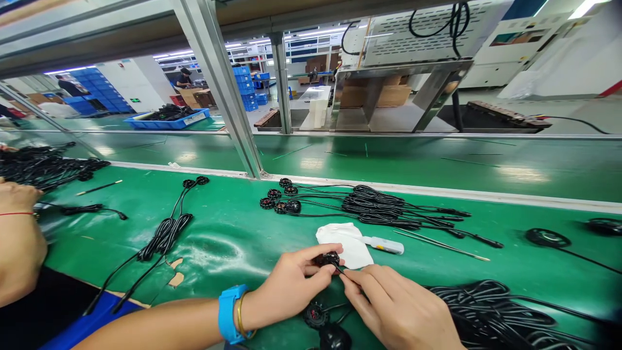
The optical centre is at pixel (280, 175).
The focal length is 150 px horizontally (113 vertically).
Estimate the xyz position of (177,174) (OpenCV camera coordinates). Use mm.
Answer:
(-404, -3, 600)

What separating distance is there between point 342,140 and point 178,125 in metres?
1.08

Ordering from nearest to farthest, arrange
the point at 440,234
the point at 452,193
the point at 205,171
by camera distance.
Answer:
the point at 440,234 < the point at 452,193 < the point at 205,171

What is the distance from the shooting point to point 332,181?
465 millimetres

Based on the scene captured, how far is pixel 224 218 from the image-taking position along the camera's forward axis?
1.278 ft

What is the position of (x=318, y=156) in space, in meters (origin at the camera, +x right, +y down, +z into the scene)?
(0.193, -0.125, 0.784)

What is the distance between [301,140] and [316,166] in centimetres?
19.1

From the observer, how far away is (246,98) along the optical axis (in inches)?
140.32

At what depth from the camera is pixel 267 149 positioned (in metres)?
0.69

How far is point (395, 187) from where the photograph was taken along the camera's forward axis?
421mm

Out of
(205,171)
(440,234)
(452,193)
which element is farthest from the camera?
(205,171)

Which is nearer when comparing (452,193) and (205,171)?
(452,193)

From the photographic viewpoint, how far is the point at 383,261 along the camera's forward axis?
279 mm

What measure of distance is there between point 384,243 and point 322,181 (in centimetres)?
24.1

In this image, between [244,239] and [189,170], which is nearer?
[244,239]

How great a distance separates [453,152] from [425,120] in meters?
0.22

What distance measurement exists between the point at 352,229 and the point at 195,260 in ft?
1.08

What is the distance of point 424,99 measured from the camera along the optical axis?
68.5 centimetres

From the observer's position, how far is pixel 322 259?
0.24 m

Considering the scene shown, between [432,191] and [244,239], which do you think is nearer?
[244,239]

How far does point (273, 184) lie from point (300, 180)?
3.53 inches

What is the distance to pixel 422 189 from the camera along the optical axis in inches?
16.11

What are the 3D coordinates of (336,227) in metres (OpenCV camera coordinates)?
(0.118, 0.146, 0.320)
